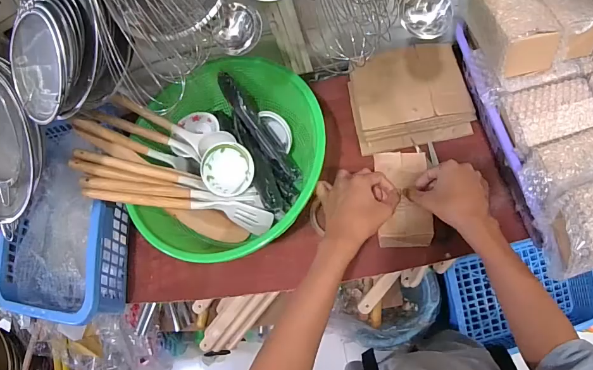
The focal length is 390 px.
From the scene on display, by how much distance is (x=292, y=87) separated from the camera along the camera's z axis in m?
0.620

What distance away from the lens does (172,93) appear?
2.264ft

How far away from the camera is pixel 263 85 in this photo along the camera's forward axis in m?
0.668

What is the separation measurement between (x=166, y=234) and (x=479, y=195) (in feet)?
1.505

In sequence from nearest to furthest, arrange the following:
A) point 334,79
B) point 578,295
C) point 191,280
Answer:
1. point 191,280
2. point 334,79
3. point 578,295

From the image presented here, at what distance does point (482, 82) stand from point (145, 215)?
561mm

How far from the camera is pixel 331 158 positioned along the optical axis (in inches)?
28.67

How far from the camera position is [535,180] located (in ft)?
1.382

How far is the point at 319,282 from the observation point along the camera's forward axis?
0.433m

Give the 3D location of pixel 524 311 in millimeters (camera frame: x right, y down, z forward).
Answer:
(258, 157, 383)

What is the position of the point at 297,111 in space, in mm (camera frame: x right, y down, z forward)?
(1, -121, 645)

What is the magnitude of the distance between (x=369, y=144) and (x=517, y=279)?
364mm

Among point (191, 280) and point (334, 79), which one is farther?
point (334, 79)

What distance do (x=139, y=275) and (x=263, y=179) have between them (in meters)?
0.319

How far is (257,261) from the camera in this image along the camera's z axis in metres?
0.662

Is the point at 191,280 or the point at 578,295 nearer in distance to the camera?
the point at 191,280

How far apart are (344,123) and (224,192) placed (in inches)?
10.26

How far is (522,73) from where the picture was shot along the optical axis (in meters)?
0.452

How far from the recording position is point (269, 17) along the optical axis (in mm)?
600

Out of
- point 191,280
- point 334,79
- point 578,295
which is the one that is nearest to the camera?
point 191,280

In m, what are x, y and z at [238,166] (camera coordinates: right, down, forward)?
(-0.096, -0.029, 0.640)

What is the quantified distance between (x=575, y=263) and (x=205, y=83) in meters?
0.625
